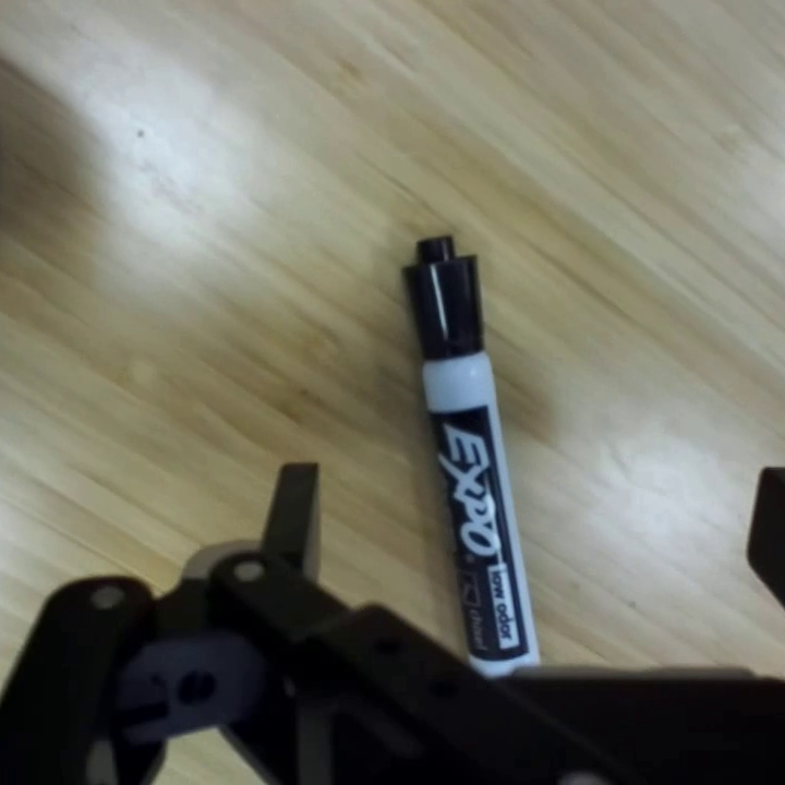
The longest measurement of the label at (491, 603) is around 2.4 in.
The label at (491, 603) has a width of 0.5 in.
The straight-line distance between the marker at (442, 276) and the label at (491, 603) is 3.0 in.
